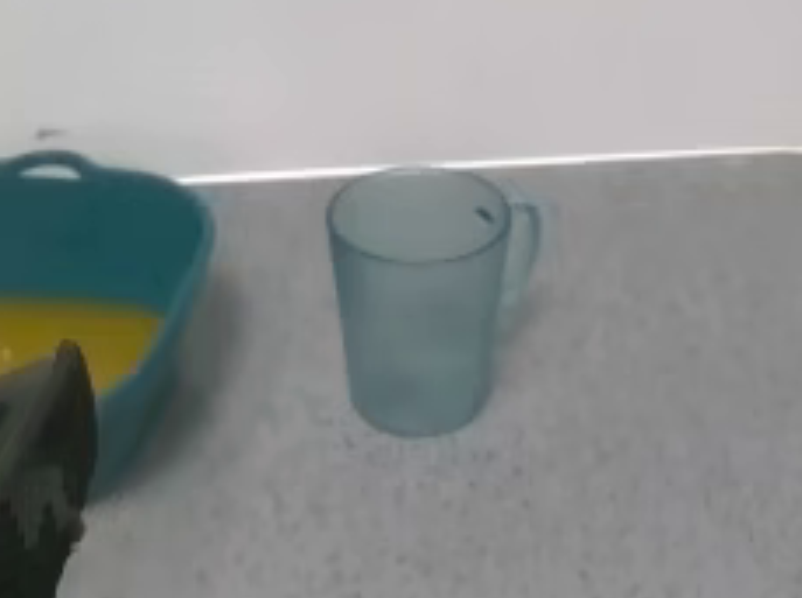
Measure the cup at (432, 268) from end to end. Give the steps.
Real size: about 12.9 cm
Edges: (432, 169), (432, 435)
Apparent size = 435 - 169 = 266 px
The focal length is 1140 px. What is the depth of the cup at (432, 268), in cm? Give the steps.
Depth = focal length * real size / apparent size = 1140 * 12.9 / 266 = 55.3 cm
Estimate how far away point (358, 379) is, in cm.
56.1
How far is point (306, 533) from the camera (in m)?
0.525
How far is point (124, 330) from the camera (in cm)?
62.4
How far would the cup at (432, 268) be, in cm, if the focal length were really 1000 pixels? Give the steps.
Depth = focal length * real size / apparent size = 1000 * 12.9 / 266 = 48.5 cm
